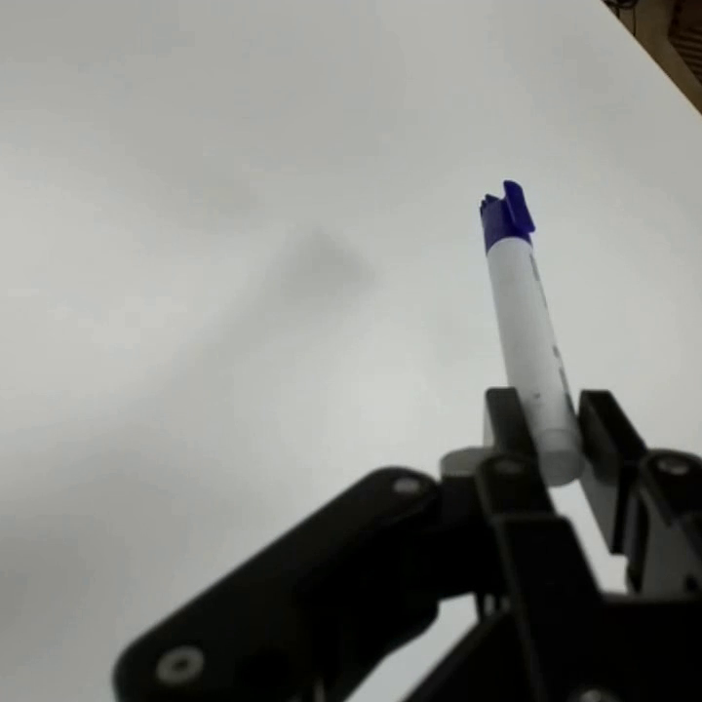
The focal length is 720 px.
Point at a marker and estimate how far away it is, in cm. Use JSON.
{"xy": [528, 312], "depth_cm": 18.7}
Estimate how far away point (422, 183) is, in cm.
33.2
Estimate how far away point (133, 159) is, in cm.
24.2
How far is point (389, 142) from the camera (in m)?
0.32
